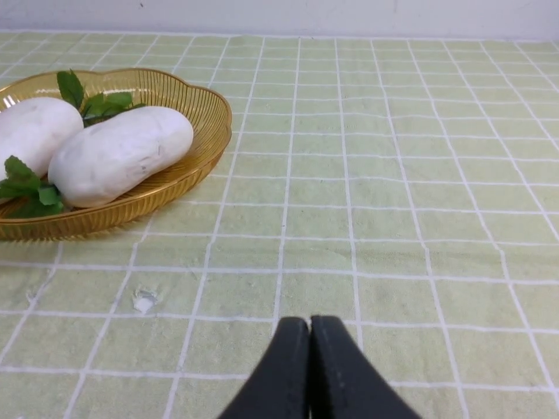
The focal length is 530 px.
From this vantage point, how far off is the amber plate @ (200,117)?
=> 18.6 inches
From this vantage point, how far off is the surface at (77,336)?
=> 11.7 inches
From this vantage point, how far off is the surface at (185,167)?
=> 17.3 inches
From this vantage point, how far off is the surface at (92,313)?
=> 12.2 inches
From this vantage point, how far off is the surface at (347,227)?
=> 14.7 inches
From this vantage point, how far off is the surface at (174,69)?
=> 24.9 inches
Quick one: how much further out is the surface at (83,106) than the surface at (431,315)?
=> 6.9 inches
